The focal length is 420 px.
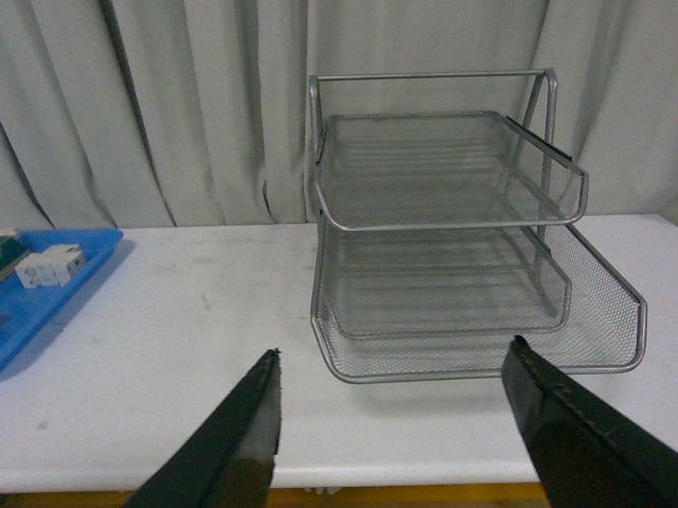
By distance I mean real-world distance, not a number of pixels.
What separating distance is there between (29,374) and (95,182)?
0.356m

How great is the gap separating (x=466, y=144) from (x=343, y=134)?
0.668ft

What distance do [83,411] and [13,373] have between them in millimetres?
117

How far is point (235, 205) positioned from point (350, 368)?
0.467 m

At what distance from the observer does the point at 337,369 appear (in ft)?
1.034

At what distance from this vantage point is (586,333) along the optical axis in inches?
13.87

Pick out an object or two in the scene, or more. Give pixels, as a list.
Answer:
- silver wire rack [456, 242]

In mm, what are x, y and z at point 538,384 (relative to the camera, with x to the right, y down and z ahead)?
(41, 26, 86)

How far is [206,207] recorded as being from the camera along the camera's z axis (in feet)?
2.360

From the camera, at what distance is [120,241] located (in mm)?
704

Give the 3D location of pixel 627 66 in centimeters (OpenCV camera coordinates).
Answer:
(40.6, -27.3, 58.9)

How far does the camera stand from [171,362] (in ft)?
1.537

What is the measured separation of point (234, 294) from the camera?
57.1cm

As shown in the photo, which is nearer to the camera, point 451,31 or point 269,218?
point 451,31

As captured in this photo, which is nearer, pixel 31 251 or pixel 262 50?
pixel 262 50

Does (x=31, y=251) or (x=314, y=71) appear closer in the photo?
(x=314, y=71)

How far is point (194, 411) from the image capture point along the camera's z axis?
16.25 inches

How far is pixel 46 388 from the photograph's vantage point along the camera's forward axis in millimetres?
441
